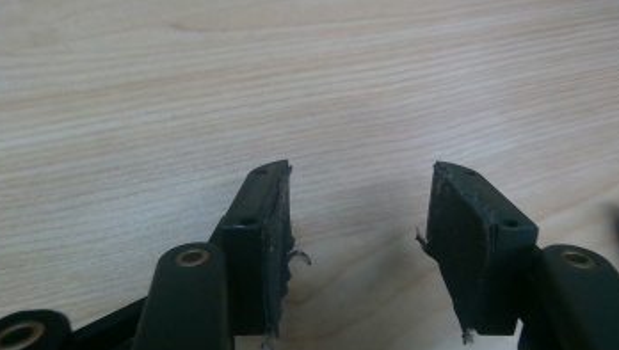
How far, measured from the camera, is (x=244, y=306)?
0.074m

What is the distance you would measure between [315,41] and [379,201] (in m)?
0.066

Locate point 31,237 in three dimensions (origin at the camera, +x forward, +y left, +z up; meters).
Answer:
(0.112, 0.079, -0.018)

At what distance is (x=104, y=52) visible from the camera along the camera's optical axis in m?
0.140

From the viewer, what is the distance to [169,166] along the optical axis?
12.3 centimetres

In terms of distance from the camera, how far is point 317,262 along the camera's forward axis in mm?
112

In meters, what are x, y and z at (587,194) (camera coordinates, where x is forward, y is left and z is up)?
(0.123, -0.092, -0.006)

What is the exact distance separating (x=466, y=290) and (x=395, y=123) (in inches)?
2.69

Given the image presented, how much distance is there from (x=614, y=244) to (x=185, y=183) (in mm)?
135

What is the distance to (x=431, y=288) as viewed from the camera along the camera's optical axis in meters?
0.109

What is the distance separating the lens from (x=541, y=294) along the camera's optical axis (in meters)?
0.063

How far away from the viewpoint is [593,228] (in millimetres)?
118

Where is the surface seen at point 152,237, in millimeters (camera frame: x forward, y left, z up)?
(113, 46, -18)

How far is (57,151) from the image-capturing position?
0.406ft

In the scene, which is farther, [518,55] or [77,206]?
[518,55]

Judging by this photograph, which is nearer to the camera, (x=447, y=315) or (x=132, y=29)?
(x=447, y=315)

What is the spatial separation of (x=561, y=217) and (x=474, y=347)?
5.1 cm

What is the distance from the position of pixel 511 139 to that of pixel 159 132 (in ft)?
0.389

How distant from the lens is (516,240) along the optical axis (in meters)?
0.068

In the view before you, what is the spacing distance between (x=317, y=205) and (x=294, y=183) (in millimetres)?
10
